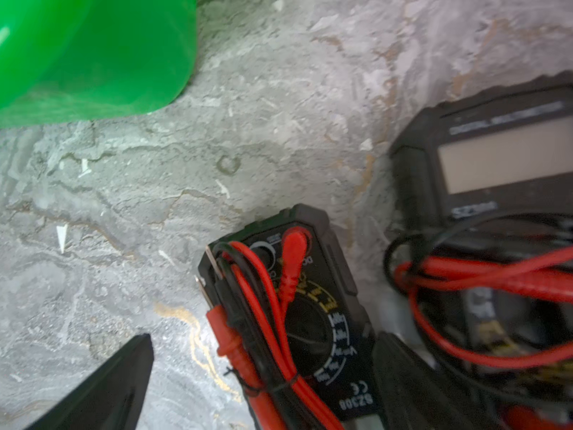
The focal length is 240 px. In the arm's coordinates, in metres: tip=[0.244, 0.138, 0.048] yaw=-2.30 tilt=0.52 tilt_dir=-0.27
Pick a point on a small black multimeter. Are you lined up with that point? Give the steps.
Small black multimeter: at (311, 347)
Spot straight below the gripper: (266, 349)
Gap right in the image: about 0.017 m
Gap up in the image: about -0.001 m
Image right, in the arm's axes = (cos(yaw), sin(yaw)) = (cos(-2.30), sin(-2.30)) = (-0.666, -0.746)
Image up, in the arm's axes = (-sin(yaw), cos(yaw)) = (0.746, -0.666)
Move = gap right * image right + gap up * image up = 0.017 * (-0.666, -0.746) + (-0.001) * (0.746, -0.666) = (-0.012, -0.012) m
New position = tip + move = (0.244, 0.138) + (-0.012, -0.012) = (0.232, 0.126) m
Distance to move = sqrt((-0.012)^2 + (-0.012)^2) = 0.017 m
Lined up (within 0.02 m)? 0.017 < 0.02, so yes
